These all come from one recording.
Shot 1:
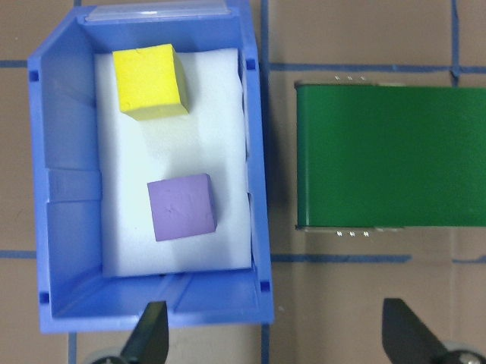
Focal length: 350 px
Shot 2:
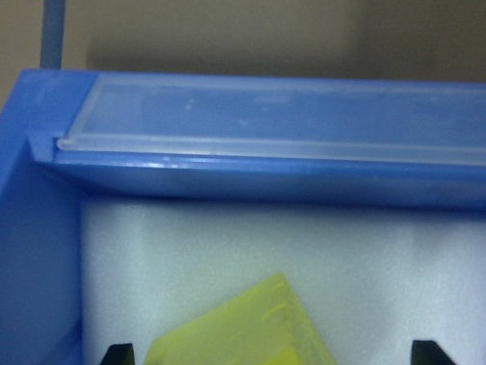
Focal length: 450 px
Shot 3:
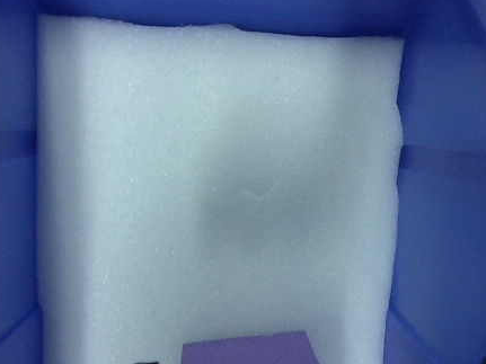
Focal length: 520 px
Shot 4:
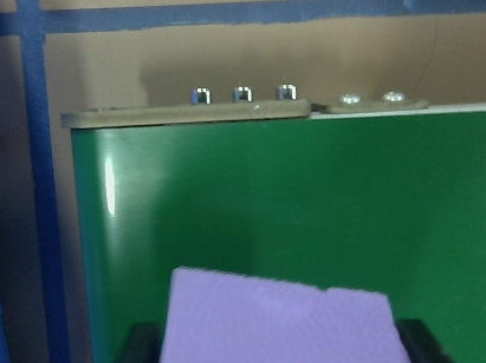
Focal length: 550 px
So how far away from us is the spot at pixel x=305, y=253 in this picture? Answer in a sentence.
The depth is 18.4 centimeters.
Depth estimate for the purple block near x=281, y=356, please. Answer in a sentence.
Its depth is about 12.9 centimeters.
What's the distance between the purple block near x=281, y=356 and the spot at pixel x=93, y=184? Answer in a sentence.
That's roughly 8.6 centimeters.
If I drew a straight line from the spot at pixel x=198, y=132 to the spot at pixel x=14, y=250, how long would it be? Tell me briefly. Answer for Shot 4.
About 13.1 centimeters, straight-line.
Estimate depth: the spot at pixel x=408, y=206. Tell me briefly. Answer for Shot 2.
Close to 17.6 centimeters.
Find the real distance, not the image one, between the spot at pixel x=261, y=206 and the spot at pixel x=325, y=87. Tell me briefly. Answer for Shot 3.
Roughly 6.6 centimeters.
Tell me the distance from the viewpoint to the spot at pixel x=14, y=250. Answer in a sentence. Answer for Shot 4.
I'd estimate 25.5 centimeters.
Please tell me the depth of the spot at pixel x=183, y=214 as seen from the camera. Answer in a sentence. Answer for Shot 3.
The camera is 25.6 centimeters from the spot at pixel x=183, y=214.
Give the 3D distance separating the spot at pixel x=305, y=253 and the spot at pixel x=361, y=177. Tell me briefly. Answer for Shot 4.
About 3.1 centimeters.
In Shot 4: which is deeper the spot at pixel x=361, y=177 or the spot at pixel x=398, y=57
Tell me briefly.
the spot at pixel x=398, y=57
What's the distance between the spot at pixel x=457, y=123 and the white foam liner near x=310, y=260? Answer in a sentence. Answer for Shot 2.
I'd say 7.5 centimeters.
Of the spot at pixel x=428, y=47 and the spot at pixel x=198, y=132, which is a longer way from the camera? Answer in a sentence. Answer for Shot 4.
I'd go with the spot at pixel x=428, y=47.
